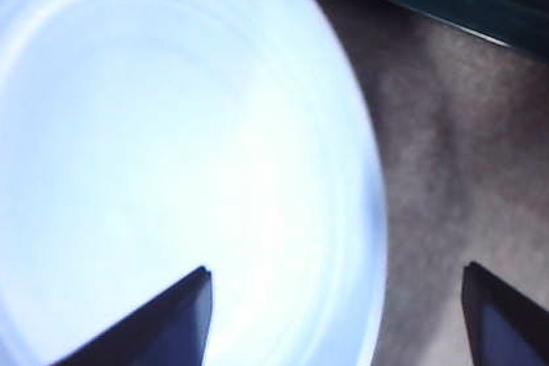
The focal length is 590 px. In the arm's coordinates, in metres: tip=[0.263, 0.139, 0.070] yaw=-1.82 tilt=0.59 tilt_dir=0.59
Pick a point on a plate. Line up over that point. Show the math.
Plate: at (137, 110)
Spot straight below the gripper: (383, 263)
Offset right in the picture ≈ -0.093 m
Offset up in the picture ≈ 0.039 m
Picture right, in the arm's axes = (cos(yaw), sin(yaw)) = (cos(-1.82), sin(-1.82)) = (-0.247, -0.969)
Picture up, in the arm's axes = (-sin(yaw), cos(yaw)) = (0.969, -0.247)
Move = offset right * picture right + offset up * picture up = -0.093 * (-0.247, -0.969) + 0.039 * (0.969, -0.247) = (0.061, 0.080) m
Target = tip + move = (0.263, 0.139) + (0.061, 0.080) = (0.324, 0.219) m
Length of the move = sqrt(0.061^2 + 0.080^2) = 0.101 m
Lined up before the move (within 0.02 m)? 0.101 >= 0.02, so no
